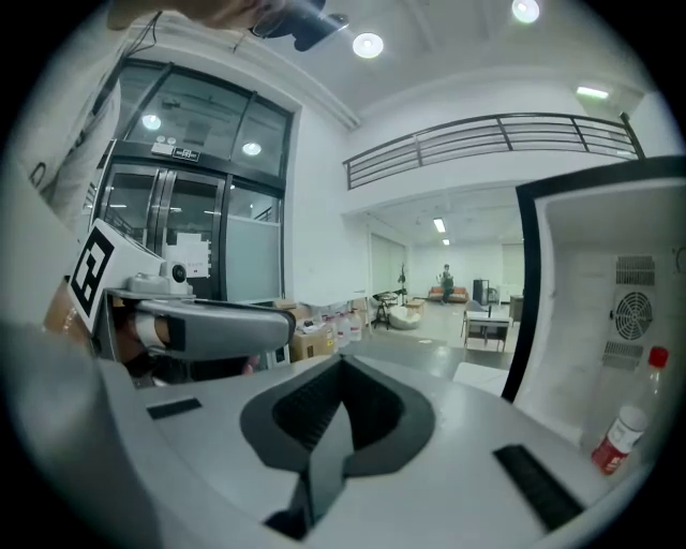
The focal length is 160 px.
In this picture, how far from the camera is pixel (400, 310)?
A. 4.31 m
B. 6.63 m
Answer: A.
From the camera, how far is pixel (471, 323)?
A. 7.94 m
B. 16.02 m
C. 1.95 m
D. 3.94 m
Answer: C.
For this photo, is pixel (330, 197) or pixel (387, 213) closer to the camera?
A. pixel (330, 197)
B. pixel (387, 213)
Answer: A.
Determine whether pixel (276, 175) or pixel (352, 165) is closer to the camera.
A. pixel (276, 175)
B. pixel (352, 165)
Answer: A.
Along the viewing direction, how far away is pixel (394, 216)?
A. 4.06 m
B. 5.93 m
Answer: A.
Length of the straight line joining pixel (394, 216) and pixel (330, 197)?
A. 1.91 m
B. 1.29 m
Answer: A.
